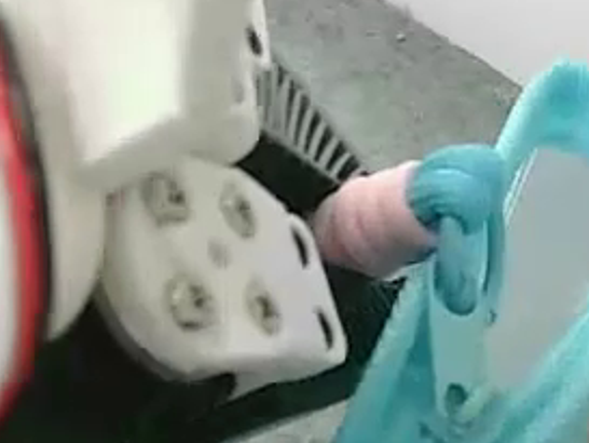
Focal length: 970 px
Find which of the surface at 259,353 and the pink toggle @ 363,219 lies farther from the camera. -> the pink toggle @ 363,219
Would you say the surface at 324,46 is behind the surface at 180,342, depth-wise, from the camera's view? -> yes
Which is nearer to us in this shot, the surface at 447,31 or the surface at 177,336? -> the surface at 177,336
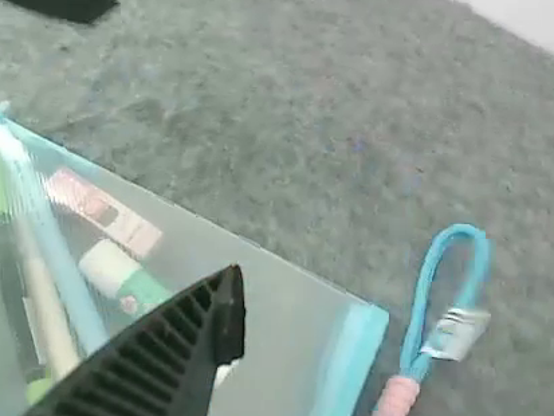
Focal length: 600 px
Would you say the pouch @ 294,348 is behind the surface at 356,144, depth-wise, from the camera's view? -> no
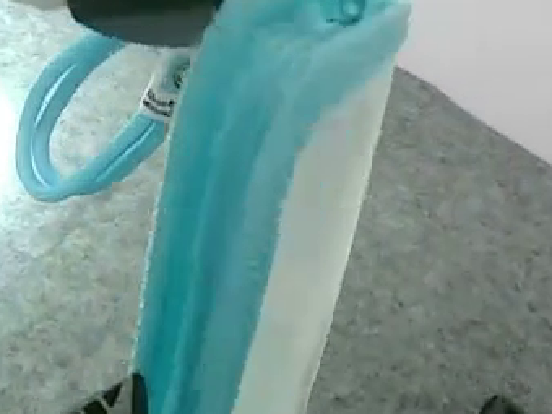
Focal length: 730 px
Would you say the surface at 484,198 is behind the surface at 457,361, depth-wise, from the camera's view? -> yes
